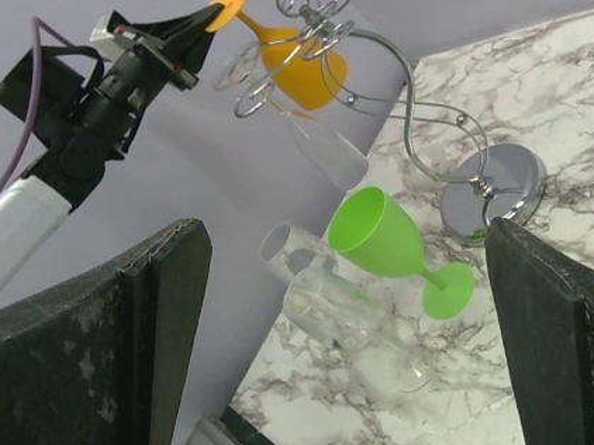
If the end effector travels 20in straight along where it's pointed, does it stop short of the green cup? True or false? false
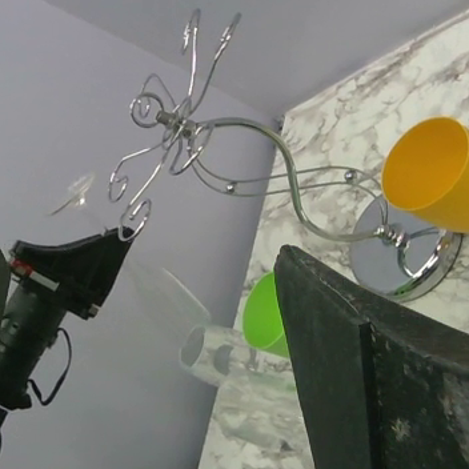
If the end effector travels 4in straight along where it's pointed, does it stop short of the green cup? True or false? true
